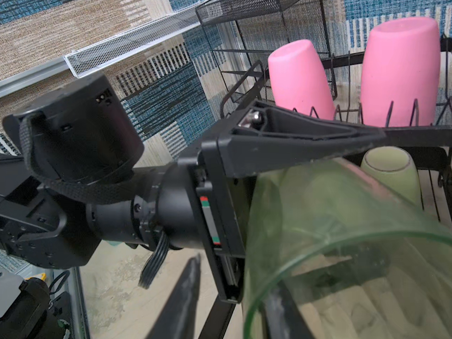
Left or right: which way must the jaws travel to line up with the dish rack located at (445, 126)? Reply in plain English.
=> The answer is right.
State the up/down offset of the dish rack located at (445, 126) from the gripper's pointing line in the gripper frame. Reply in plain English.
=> It's 5 mm up.
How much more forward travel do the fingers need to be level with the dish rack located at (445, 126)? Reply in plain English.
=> Around 121 mm to go.
